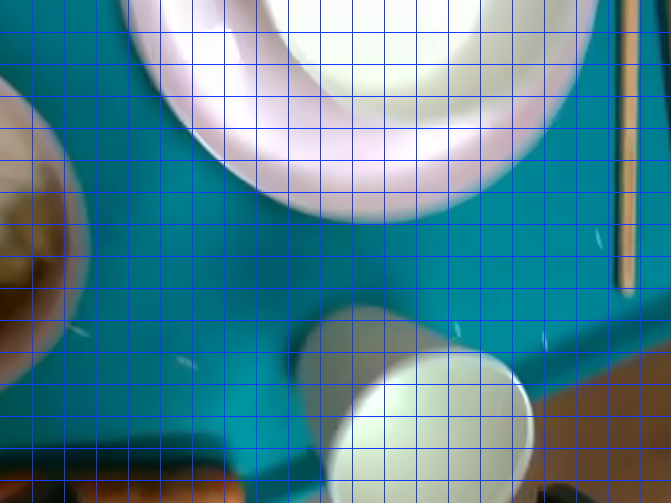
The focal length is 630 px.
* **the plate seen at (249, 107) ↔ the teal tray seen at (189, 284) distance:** 7.6 cm
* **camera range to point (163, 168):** 24.6 cm
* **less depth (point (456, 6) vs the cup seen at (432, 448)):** the cup seen at (432, 448)
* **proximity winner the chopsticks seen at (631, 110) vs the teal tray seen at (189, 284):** the teal tray
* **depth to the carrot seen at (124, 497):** 24.8 cm
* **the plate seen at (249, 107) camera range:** 24.9 cm
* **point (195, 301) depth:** 26.2 cm
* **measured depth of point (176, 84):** 23.2 cm
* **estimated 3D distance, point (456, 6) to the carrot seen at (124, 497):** 24.5 cm
